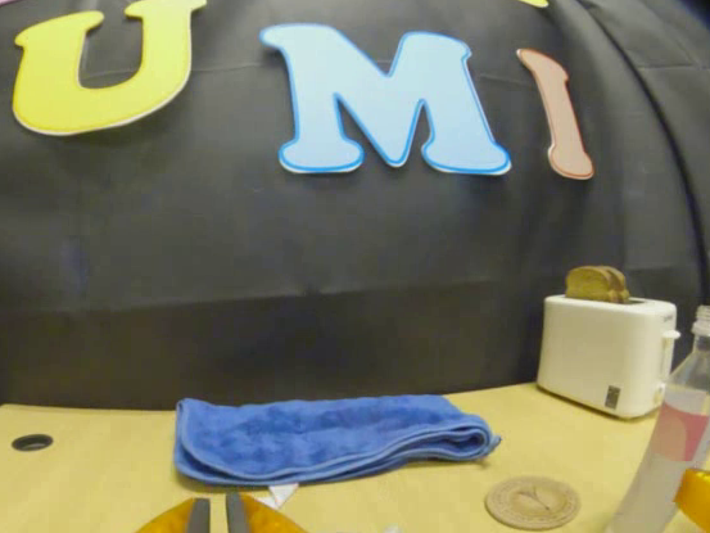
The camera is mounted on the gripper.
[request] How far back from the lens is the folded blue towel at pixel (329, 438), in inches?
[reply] 16.3 inches
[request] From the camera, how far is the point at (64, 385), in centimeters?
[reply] 49.2 centimeters
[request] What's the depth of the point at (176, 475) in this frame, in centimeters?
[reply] 34.9 centimeters
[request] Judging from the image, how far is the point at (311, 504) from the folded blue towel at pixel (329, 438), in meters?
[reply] 0.100 meters
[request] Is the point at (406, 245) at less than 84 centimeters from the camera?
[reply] yes
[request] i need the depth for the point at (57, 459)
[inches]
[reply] 13.2 inches
